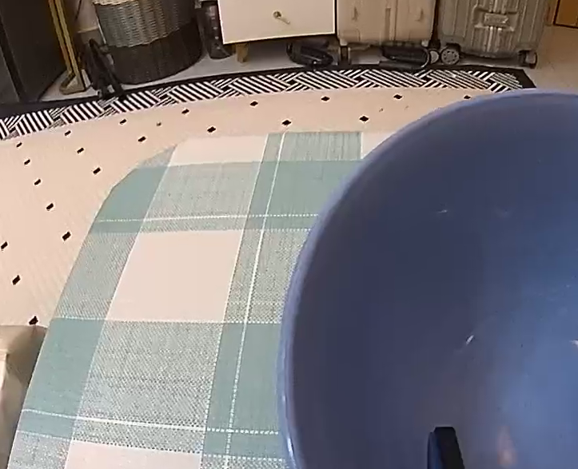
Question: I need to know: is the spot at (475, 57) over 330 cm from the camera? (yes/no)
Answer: no

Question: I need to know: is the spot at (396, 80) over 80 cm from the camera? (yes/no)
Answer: yes

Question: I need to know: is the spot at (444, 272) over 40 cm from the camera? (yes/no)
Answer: no

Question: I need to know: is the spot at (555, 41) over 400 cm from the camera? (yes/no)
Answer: no

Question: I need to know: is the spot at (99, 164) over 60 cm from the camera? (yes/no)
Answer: yes

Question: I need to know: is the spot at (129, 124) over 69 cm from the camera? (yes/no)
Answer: yes

